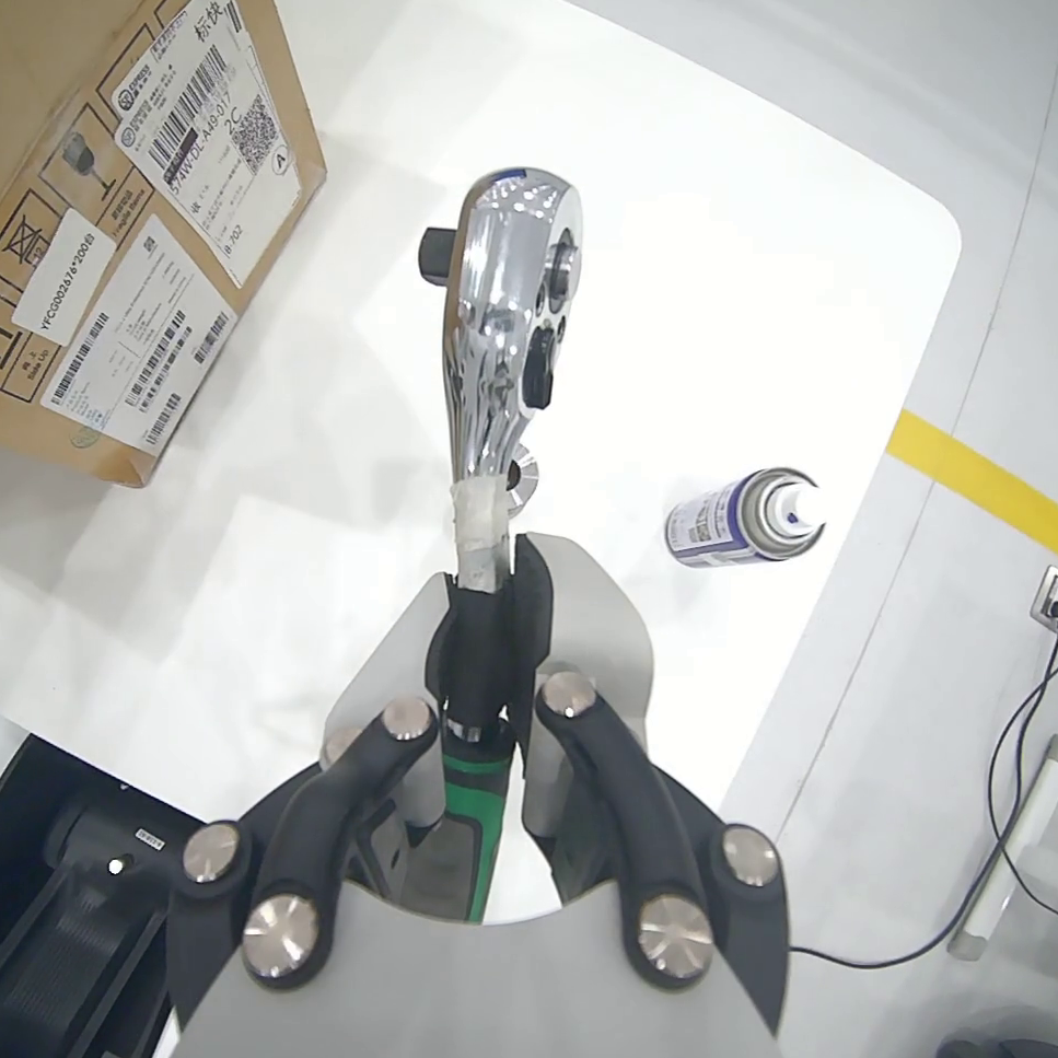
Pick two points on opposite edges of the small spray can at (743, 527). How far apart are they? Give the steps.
Actual size ≈ 4.2 cm
Edges: (738, 479), (747, 564)
Size in the image = sqrt((747 - 738)^2 + (564 - 479)^2) = 85 px
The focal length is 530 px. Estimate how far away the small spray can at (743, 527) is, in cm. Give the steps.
Distance = focal length * actual size / size in the image = 530 * 4.2 / 85 = 26.2 cm
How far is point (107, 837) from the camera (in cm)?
65.8
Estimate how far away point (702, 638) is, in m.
0.334
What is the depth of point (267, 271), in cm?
32.7
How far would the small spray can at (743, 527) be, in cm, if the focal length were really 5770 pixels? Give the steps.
Distance = focal length * actual size / size in the image = 5770 * 4.2 / 85 = 285.1 cm
